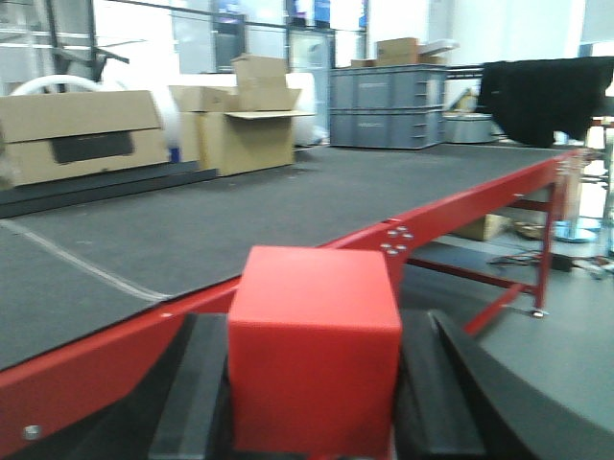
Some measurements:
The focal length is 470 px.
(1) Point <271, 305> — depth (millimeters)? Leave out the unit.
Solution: 97
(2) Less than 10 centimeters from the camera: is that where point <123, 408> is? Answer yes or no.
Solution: yes
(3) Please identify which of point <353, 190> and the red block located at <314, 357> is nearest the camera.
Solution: red block located at <314, 357>
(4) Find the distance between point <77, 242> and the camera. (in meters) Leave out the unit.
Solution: 1.018
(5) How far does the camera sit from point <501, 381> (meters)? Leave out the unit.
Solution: 0.084
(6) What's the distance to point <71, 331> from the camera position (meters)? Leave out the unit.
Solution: 0.663
